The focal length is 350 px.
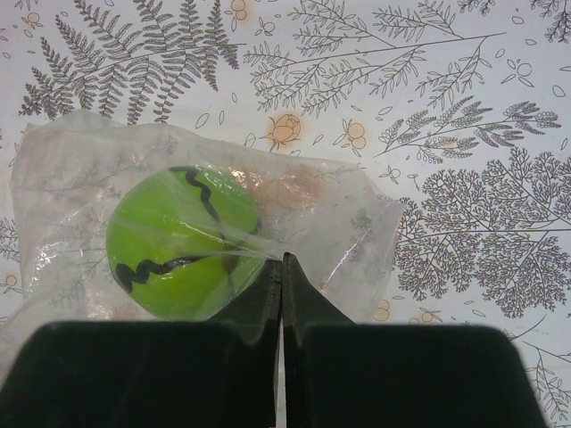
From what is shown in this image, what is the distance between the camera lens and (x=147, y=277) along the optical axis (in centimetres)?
17.6

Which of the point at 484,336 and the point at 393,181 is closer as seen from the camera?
the point at 484,336

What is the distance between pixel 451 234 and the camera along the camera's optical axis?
0.22 m

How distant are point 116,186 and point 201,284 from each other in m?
0.12

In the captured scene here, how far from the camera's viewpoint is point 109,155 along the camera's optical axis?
0.804ft

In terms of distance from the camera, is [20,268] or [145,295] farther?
[20,268]

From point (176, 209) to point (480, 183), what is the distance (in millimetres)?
183

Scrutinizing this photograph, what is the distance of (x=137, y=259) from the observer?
0.18 m

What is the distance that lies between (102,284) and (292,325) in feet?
0.76

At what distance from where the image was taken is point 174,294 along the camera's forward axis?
177mm

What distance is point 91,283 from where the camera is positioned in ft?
0.86

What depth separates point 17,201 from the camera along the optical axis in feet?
0.82

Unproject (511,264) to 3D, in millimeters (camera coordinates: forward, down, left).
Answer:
(221, 30, -144)

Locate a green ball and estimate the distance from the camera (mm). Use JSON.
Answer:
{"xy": [174, 241], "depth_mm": 177}

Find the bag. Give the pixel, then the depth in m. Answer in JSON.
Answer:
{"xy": [357, 219], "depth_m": 0.227}

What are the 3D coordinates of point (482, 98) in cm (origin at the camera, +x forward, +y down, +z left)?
(21.3, -7.3, -12.0)

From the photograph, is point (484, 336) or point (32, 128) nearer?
point (484, 336)

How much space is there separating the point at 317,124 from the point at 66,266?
0.701 feet

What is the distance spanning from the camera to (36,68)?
0.774 feet
